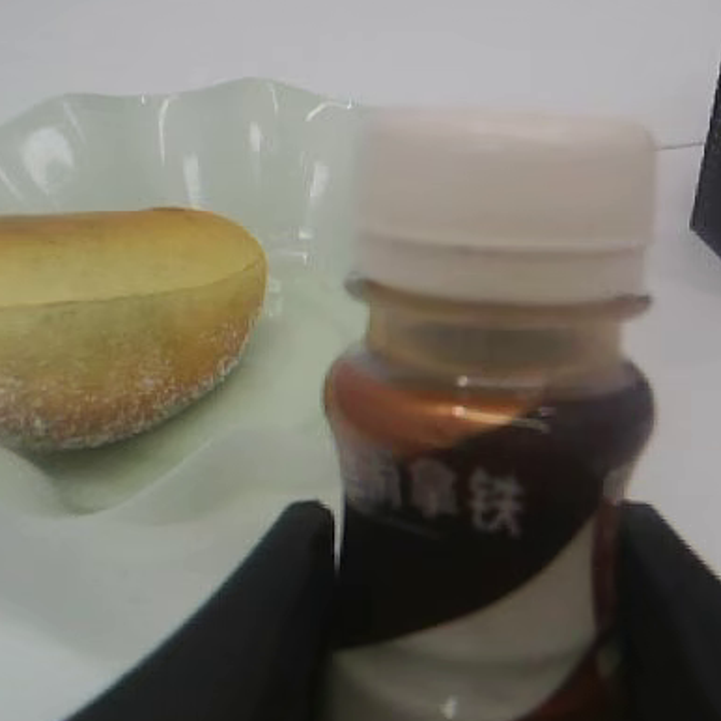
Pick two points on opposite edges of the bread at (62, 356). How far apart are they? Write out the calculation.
Actual size ≈ 6.5 cm
Opposite edges: (55, 215), (67, 446)
Apparent size = √((67 - 55)² + (446 - 215)²) = 231 px
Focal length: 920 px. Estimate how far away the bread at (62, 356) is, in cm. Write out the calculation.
Depth = focal length × actual size / apparent size = 920 × 6.5 / 231 = 25.9 cm
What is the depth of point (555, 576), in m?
0.090
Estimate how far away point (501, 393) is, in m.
0.088
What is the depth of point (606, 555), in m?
0.100
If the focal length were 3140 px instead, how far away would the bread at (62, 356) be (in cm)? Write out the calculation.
Depth = focal length × actual size / apparent size = 3140 × 6.5 / 231 = 88.4 cm
